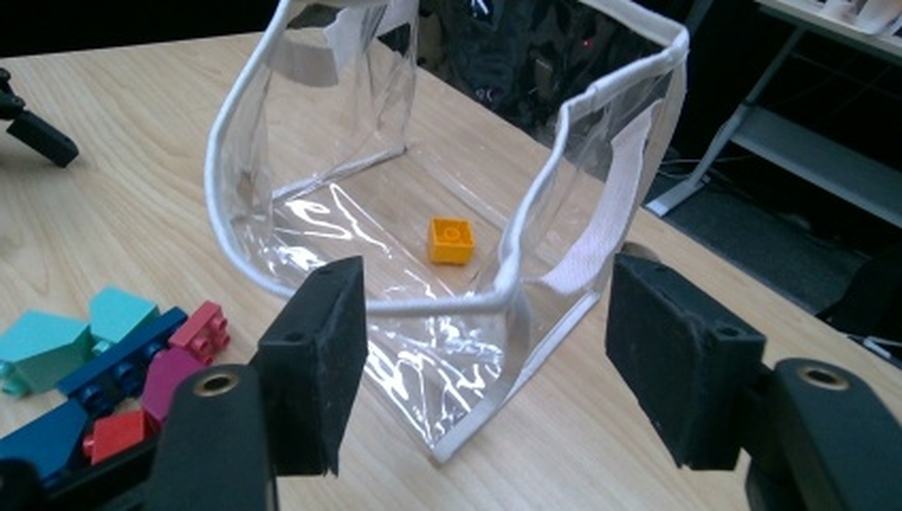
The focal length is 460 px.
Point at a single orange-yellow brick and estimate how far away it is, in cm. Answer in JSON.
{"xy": [452, 241], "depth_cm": 36.4}
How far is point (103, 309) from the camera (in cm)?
24.7
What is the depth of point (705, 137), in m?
1.927
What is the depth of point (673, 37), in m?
0.222
